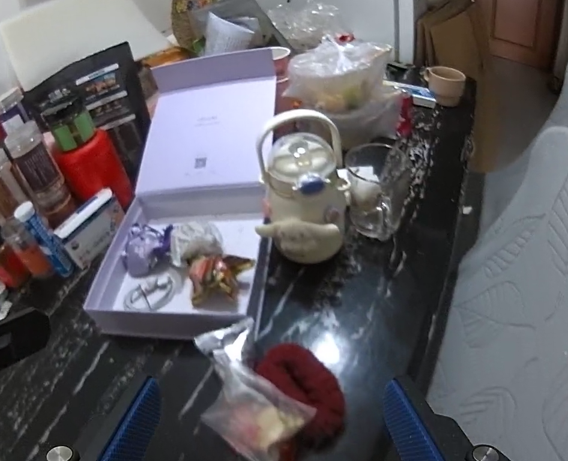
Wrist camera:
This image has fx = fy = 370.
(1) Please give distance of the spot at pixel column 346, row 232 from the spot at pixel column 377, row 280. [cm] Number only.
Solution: 9.5
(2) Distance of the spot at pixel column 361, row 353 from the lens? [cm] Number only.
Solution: 39.4
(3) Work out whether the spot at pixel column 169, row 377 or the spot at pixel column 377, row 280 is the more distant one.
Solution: spot at pixel column 377, row 280
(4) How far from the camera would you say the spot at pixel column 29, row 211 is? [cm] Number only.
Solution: 45.2
